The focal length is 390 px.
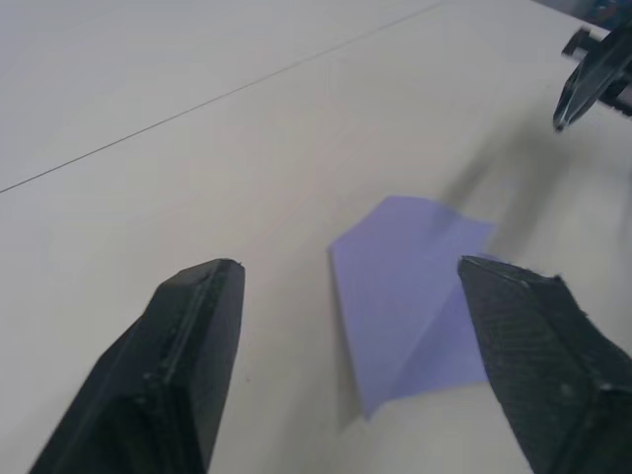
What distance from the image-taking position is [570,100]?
0.183 m

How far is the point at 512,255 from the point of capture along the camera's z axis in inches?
10.34

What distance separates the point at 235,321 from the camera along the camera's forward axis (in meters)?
0.089

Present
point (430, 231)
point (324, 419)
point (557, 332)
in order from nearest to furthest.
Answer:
point (557, 332) < point (324, 419) < point (430, 231)

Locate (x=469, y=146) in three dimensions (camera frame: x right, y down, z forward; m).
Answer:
(0.135, -0.079, 0.342)

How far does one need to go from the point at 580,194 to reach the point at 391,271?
19.8 cm

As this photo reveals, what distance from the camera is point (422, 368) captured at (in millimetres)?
197

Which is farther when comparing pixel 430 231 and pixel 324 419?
pixel 430 231

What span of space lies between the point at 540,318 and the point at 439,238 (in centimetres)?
20.1

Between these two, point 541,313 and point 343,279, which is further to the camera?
point 343,279

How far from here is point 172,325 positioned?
63 millimetres

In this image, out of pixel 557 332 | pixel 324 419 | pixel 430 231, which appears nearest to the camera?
pixel 557 332

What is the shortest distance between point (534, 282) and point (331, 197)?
20.8cm

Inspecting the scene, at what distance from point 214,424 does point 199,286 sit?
25 millimetres

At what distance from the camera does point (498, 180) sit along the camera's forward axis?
316mm

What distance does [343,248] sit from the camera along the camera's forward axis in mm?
245

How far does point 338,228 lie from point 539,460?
0.641 feet

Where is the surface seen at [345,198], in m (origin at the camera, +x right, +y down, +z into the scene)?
(0.020, -0.026, 0.276)

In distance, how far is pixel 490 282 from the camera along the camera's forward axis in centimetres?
8.5

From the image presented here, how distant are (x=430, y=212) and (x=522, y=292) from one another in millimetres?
212

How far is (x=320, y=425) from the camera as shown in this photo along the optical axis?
0.570ft

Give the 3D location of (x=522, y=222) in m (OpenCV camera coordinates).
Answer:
(0.153, -0.010, 0.285)

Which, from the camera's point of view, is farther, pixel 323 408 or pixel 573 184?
pixel 573 184
